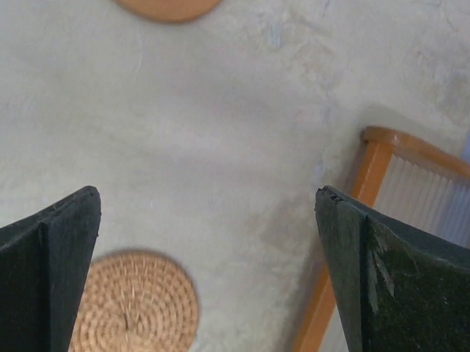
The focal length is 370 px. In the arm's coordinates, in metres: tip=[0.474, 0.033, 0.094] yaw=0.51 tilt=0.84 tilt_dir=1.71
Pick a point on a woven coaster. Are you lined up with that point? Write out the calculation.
Woven coaster: pixel (138, 311)
Going straight down, the gripper lands at: (157, 163)
Offset right in the image ≈ -0.014 m
Offset up in the image ≈ -0.095 m
Image right, in the arm's axes = (cos(yaw), sin(yaw)) = (cos(0.51), sin(0.51)) = (0.873, 0.488)
Image up, in the arm's axes = (-sin(yaw), cos(yaw)) = (-0.488, 0.873)
Move = offset right × image right + offset up × image up = -0.014 × (0.873, 0.488) + (-0.095) × (-0.488, 0.873) = (0.034, -0.090) m
Goal = tip + move = (0.474, 0.033) + (0.034, -0.090) = (0.508, -0.057) m
Distance to move = √(0.034² + (-0.090)²) = 0.096 m
Lined up (within 0.02 m)? 0.096 ≥ 0.02, so no
